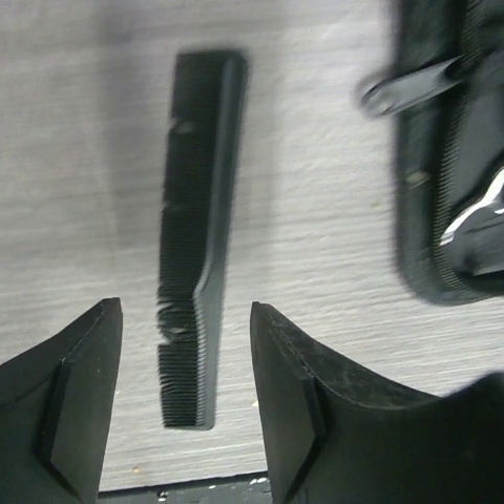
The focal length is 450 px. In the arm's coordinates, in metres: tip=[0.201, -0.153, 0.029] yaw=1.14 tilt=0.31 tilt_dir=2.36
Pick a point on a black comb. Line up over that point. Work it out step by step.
Black comb: at (209, 70)
Spot straight below the gripper: (177, 272)
Offset right in the picture ≈ 0.009 m
Offset up in the picture ≈ 0.070 m
Picture right, in the arm's axes = (cos(yaw), sin(yaw)) = (cos(1.14), sin(1.14)) = (0.418, 0.909)
Picture up, in the arm's axes = (-sin(yaw), cos(yaw)) = (-0.909, 0.418)
Move = offset right × picture right + offset up × picture up = 0.009 × (0.418, 0.909) + 0.070 × (-0.909, 0.418) = (-0.060, 0.037) m
Goal = tip + move = (0.201, -0.153) + (-0.060, 0.037) = (0.141, -0.116) m
Length of the move = √((-0.060)² + 0.037²) = 0.070 m
Lined up before moving (within 0.02 m)? 0.070 ≥ 0.02, so no
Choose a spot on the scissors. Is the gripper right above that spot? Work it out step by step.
Scissors: at (494, 210)
Spot straight below the gripper: (177, 272)
Offset right in the picture ≈ 0.109 m
Offset up in the picture ≈ 0.025 m
Picture right, in the arm's axes = (cos(yaw), sin(yaw)) = (cos(1.14), sin(1.14)) = (0.418, 0.909)
Picture up, in the arm's axes = (-sin(yaw), cos(yaw)) = (-0.909, 0.418)
Move = offset right × picture right + offset up × picture up = 0.109 × (0.418, 0.909) + 0.025 × (-0.909, 0.418) = (0.023, 0.110) m
Goal = tip + move = (0.201, -0.153) + (0.023, 0.110) = (0.224, -0.043) m
Length of the move = √(0.023² + 0.110²) = 0.112 m
Lined up (within 0.02 m)? 0.112 ≥ 0.02, so no
